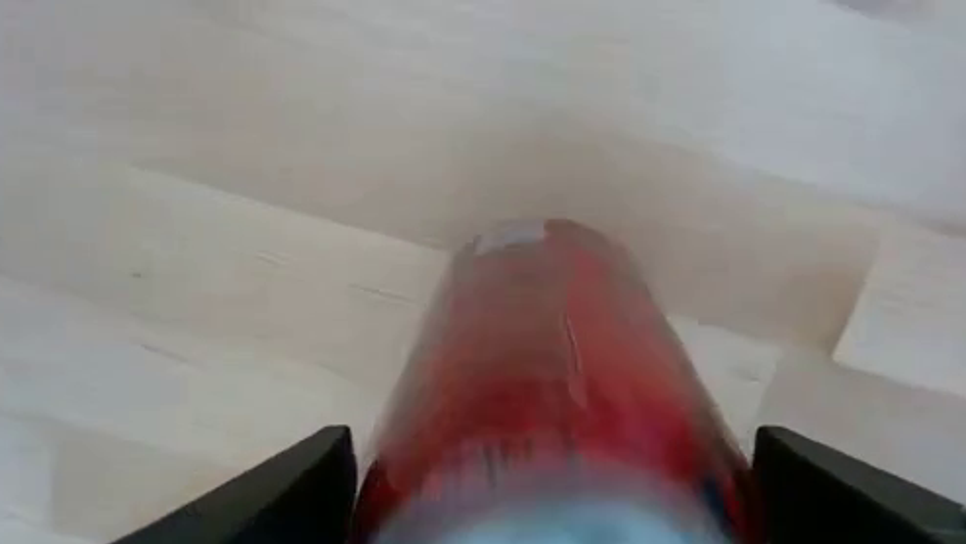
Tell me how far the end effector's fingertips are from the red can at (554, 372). ~0.016 metres
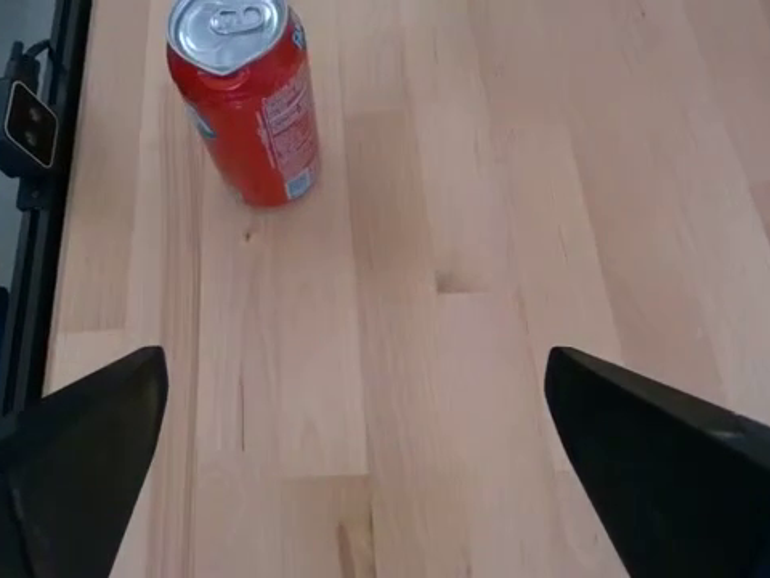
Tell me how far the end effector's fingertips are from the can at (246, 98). ~0.164 metres
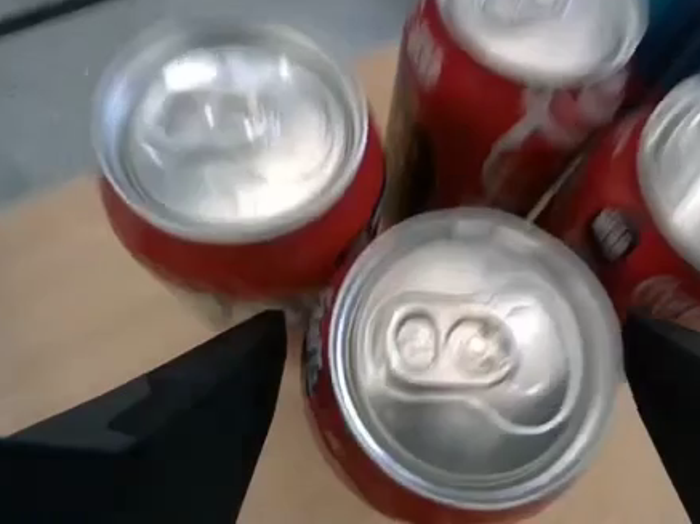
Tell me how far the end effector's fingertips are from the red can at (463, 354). ~0.018 metres
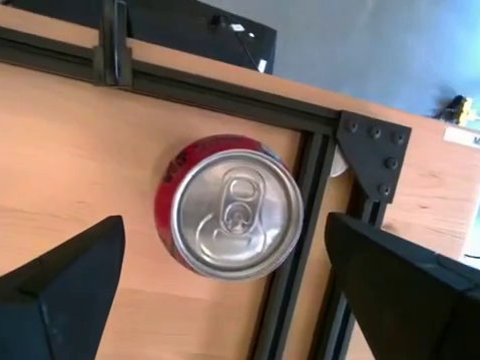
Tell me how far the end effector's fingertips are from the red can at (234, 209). ~0.023 metres
